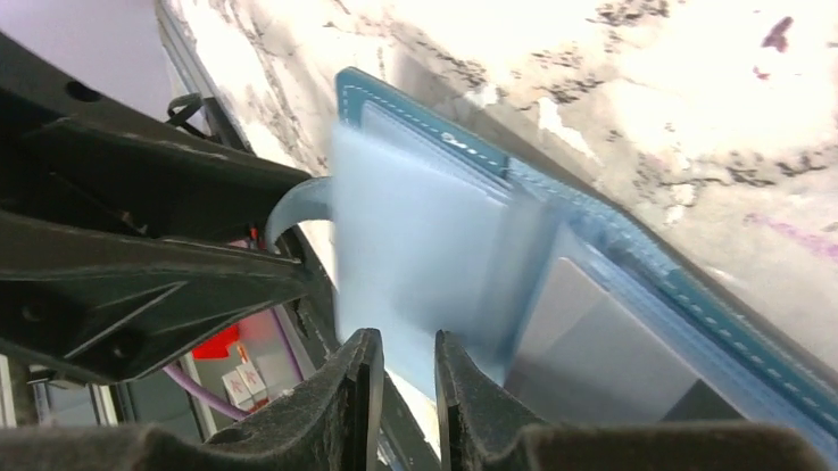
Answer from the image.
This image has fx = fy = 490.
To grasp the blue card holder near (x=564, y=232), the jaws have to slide right.
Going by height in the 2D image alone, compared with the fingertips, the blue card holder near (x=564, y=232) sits higher.
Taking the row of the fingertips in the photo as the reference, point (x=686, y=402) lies below it.
